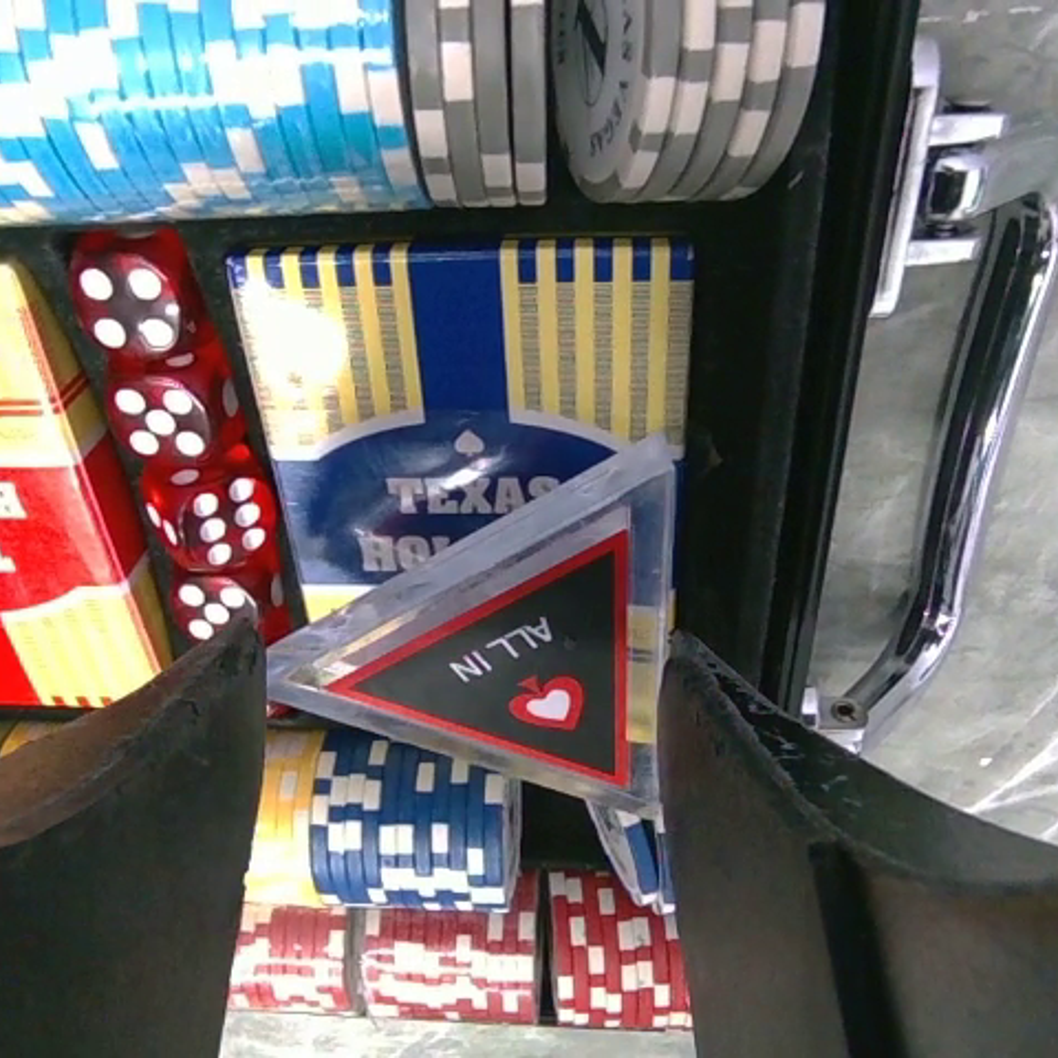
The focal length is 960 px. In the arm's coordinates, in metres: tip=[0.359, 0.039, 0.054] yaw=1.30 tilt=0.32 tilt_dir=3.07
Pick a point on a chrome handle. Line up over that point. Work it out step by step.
Chrome handle: at (1003, 181)
Where the gripper would land: (472, 646)
Error right in the picture ≈ 0.067 m
Error up in the picture ≈ 0.068 m
Picture right, in the arm's axes = (cos(yaw), sin(yaw)) = (cos(1.30), sin(1.30)) = (0.267, 0.964)
Picture up, in the arm's axes = (-sin(yaw), cos(yaw)) = (-0.964, 0.267)
Move = error right × picture right + error up × picture up = 0.067 × (0.267, 0.964) + 0.068 × (-0.964, 0.267) = (-0.048, 0.083) m
Goal = tip + move = (0.359, 0.039) + (-0.048, 0.083) = (0.311, 0.122) m
Distance to move = √((-0.048)² + 0.083²) = 0.096 m
Lined up already (within 0.02 m)? 0.096 ≥ 0.02, so no
